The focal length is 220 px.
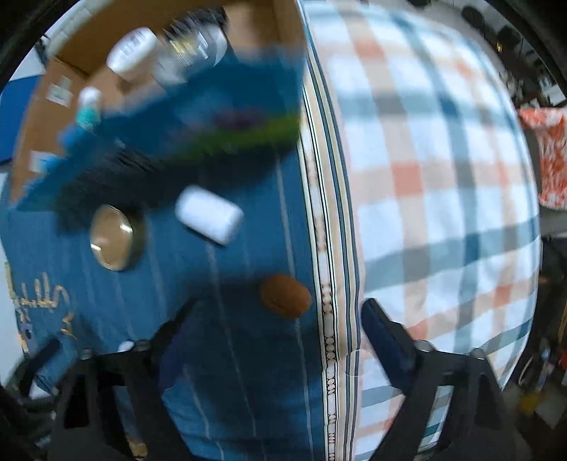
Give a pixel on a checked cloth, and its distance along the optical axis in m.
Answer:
(442, 177), 0.159 m

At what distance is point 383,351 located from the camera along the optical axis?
78 mm

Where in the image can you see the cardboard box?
[247, 21]

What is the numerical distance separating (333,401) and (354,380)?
37mm

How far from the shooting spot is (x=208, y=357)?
0.636 ft

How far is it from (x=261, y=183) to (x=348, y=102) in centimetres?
11.1

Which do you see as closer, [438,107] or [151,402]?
[151,402]

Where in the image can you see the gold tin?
(113,237)

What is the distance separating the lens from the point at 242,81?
6.7 cm

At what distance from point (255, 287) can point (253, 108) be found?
0.457ft

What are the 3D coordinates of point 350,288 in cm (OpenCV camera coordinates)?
(5.8, 4.1, 17.7)

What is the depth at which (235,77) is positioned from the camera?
0.064 m

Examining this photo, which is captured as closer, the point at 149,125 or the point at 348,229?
the point at 149,125

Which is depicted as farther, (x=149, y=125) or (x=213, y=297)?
(x=213, y=297)

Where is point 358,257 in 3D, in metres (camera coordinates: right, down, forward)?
(0.063, 0.015, 0.175)

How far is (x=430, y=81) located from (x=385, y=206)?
16.5cm

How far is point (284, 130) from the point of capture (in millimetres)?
134

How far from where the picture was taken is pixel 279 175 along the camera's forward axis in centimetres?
17.5

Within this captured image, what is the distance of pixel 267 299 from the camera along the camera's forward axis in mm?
172

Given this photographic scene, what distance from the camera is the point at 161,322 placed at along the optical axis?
0.196m
